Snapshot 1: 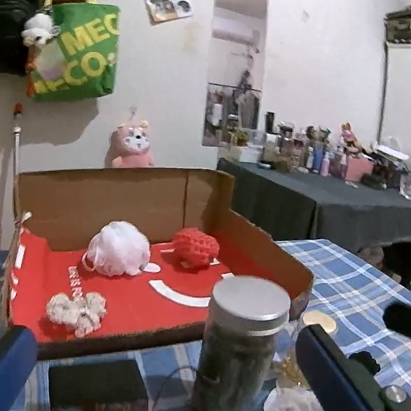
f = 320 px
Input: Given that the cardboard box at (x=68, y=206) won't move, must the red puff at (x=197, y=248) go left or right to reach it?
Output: left
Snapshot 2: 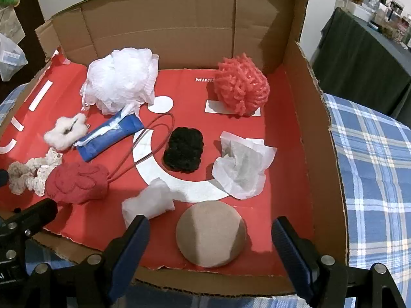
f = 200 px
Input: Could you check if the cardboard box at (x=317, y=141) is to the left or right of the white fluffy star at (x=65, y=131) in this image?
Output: right
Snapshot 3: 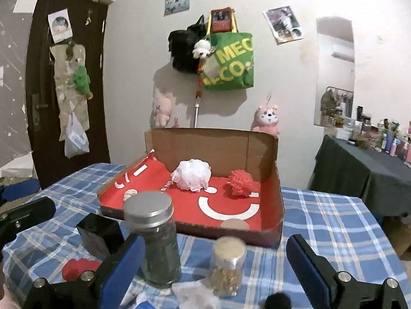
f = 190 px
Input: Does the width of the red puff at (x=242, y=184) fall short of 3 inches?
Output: yes
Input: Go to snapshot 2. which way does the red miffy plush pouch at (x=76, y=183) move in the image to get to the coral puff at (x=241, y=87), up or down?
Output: up
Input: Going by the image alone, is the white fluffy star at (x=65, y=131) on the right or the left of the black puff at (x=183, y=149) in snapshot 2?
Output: left
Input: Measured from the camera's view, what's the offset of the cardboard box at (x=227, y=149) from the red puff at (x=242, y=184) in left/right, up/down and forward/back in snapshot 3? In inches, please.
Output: left by 1.1 inches, up by 3.7 inches, forward by 3.6 inches
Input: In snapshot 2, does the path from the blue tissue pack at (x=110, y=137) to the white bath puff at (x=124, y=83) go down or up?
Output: up
